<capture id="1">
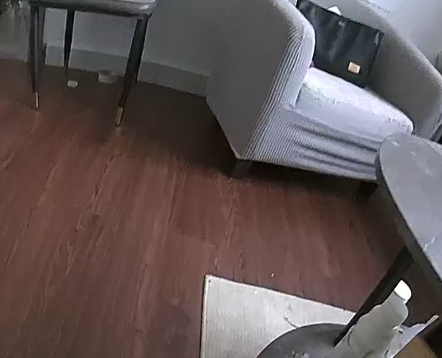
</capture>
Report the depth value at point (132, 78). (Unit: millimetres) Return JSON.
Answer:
{"answer_mm": 1297}
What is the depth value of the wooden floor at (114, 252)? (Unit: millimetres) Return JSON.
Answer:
{"answer_mm": 868}
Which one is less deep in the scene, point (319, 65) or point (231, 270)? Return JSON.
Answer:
{"answer": "point (231, 270)"}
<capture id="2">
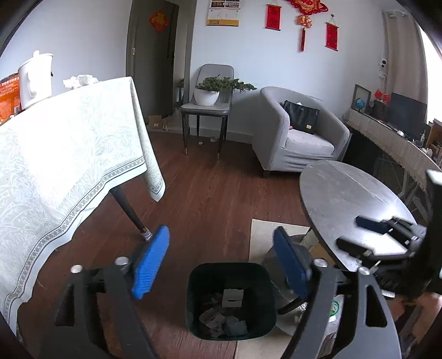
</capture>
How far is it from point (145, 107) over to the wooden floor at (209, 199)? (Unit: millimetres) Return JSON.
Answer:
{"answer_mm": 1796}
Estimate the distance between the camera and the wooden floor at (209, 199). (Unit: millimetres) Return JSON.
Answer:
{"answer_mm": 1045}
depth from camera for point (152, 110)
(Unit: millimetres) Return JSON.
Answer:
{"answer_mm": 2184}
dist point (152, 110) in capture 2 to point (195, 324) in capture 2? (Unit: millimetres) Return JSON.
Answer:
{"answer_mm": 2503}
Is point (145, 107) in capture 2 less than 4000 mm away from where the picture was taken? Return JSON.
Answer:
{"answer": true}
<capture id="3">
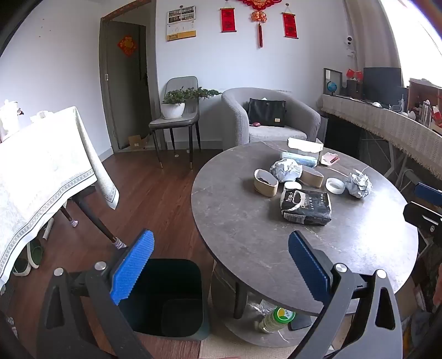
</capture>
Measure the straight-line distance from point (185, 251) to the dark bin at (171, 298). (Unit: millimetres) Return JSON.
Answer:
{"answer_mm": 261}
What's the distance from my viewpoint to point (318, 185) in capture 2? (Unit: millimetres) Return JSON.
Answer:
{"answer_mm": 351}
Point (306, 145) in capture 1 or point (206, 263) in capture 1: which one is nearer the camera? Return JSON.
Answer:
{"answer": "point (206, 263) in capture 1"}
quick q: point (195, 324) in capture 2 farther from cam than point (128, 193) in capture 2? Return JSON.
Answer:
{"answer": false}
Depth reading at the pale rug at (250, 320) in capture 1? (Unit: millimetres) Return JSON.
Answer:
{"answer_mm": 831}
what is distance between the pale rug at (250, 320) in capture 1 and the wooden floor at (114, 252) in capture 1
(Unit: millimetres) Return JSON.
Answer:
{"answer_mm": 325}
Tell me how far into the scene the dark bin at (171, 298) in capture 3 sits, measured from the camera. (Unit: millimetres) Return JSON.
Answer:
{"answer_mm": 522}
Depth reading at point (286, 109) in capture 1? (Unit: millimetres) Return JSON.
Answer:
{"answer_mm": 1098}
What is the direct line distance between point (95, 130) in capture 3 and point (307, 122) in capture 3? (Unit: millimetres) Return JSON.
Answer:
{"answer_mm": 2298}
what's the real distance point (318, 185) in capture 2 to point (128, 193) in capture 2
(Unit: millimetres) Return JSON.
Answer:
{"answer_mm": 1078}
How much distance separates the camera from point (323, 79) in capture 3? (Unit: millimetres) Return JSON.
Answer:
{"answer_mm": 1259}
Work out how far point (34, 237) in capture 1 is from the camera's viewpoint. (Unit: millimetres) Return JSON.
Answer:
{"answer_mm": 831}
